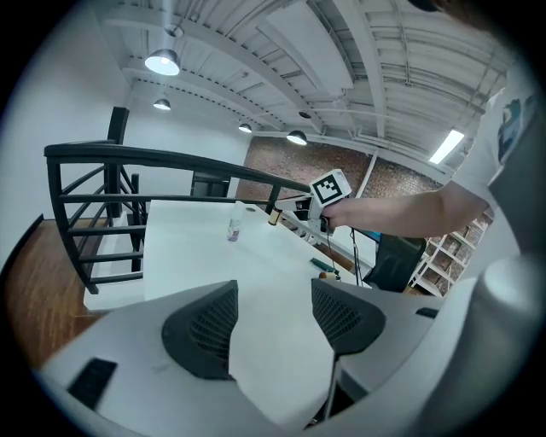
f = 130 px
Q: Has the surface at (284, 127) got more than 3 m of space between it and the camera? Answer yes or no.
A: Yes.
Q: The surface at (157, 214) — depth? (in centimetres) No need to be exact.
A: It's 38 cm away.
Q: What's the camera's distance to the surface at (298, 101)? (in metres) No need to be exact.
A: It's 2.47 m away.
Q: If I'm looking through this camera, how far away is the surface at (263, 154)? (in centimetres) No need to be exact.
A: I'd estimate 563 cm.
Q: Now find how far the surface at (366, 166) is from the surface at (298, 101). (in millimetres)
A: That's roughly 2496 mm.
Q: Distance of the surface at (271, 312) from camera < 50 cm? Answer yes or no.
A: Yes.
